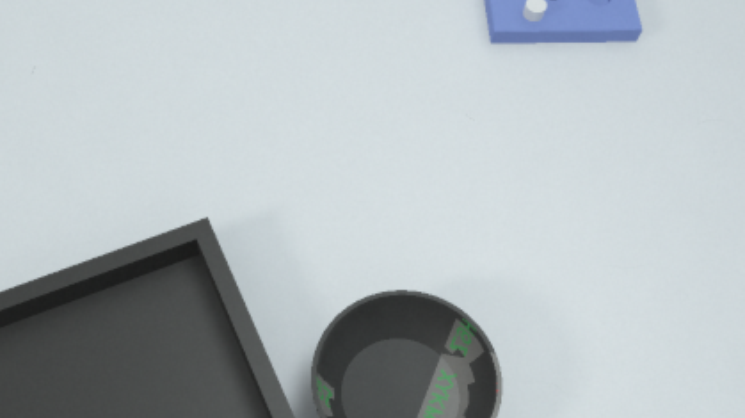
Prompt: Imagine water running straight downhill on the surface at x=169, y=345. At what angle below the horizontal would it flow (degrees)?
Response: 0 degrees.

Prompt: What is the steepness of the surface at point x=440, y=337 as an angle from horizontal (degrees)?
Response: 50 degrees.

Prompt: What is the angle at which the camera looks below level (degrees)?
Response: 61 degrees.

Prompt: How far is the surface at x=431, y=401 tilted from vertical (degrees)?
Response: 90 degrees.

